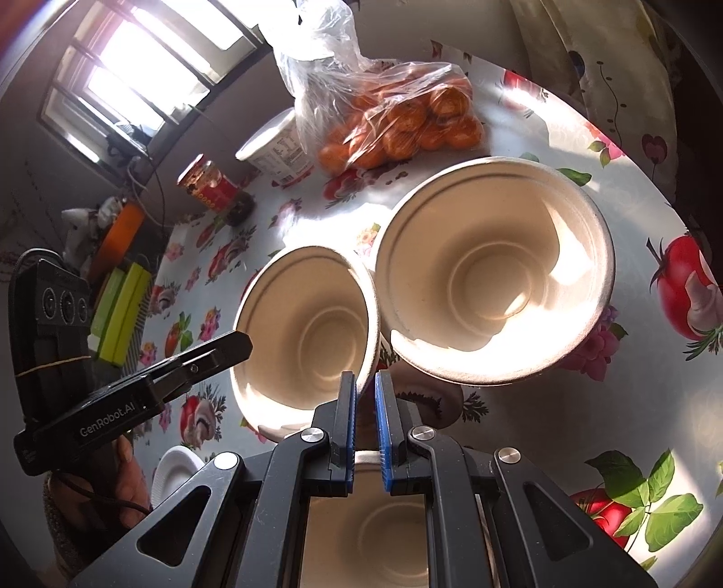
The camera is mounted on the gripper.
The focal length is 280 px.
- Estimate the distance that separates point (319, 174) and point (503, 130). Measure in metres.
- It comes to 0.251 meters.
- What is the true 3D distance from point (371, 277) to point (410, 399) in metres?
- It's about 0.079 meters.
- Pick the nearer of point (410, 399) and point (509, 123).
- Looks like point (410, 399).
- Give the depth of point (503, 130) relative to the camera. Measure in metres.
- It's roughly 0.213 meters from the lens.
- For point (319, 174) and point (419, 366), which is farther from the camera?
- It would be point (319, 174).
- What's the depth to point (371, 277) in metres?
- It's about 0.145 meters away.
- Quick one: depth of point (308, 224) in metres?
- Approximately 0.308 meters.
